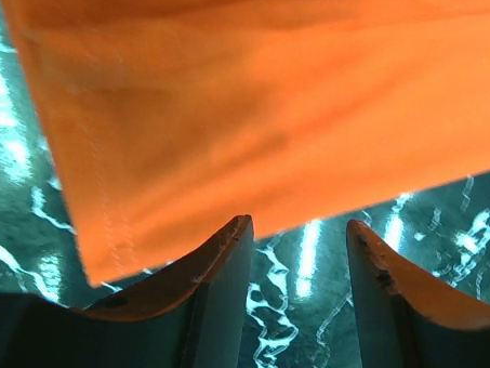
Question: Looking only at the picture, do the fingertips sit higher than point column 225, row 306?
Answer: Yes

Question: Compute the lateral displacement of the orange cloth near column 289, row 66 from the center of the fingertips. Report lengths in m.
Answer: Left by 0.004m

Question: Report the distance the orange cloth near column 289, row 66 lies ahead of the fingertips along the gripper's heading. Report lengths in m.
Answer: 0.044m

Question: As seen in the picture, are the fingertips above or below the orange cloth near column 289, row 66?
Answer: Below

